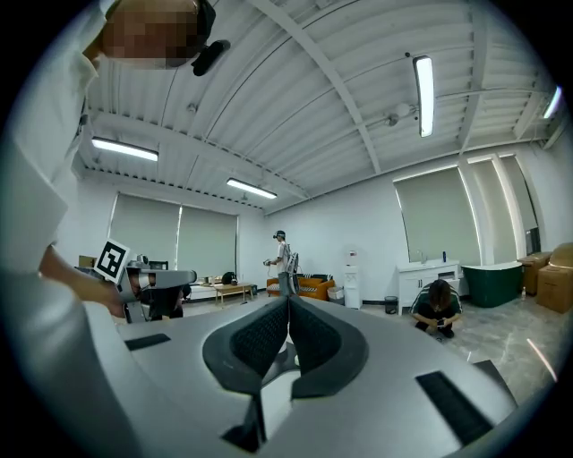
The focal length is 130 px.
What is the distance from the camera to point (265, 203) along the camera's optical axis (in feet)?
14.615

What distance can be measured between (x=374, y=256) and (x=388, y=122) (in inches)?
91.81

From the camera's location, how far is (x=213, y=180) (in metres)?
2.820

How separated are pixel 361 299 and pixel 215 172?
408.8cm

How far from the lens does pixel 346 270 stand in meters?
2.529

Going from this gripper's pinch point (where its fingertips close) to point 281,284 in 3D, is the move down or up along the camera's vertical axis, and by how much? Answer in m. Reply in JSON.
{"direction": "down", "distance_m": 1.103}

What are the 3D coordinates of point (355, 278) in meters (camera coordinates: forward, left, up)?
(2.389, -1.295, -0.939)

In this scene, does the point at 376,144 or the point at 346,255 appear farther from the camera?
the point at 346,255

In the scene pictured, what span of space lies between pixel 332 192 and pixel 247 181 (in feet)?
6.964

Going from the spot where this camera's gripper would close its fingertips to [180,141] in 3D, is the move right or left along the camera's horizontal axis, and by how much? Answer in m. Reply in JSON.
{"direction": "left", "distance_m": 1.586}

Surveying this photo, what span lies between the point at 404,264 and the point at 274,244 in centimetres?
362.1

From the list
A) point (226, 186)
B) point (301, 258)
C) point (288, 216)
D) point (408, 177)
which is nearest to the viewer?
point (408, 177)

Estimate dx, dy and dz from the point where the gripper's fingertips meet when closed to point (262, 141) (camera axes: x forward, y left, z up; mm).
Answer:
(1784, 409, 1455)

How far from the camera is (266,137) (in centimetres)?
181.0

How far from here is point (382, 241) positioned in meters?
2.403

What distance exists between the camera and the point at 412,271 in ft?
5.306

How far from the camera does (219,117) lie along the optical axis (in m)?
1.358

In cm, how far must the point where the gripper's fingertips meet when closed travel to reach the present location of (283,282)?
287.0

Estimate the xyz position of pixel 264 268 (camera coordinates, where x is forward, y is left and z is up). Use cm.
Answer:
(461.6, 86.5, -135.7)

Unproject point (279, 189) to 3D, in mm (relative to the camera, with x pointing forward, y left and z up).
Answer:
(3529, 251, 1107)

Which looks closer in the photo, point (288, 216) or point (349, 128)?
point (349, 128)

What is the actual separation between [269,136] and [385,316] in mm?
3443

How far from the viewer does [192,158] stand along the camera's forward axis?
2033 millimetres

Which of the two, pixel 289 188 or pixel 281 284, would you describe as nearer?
pixel 281 284

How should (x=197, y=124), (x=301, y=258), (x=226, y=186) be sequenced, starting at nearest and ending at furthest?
1. (x=197, y=124)
2. (x=226, y=186)
3. (x=301, y=258)

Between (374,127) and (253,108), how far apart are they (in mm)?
1739

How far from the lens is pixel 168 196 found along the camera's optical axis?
8.954ft
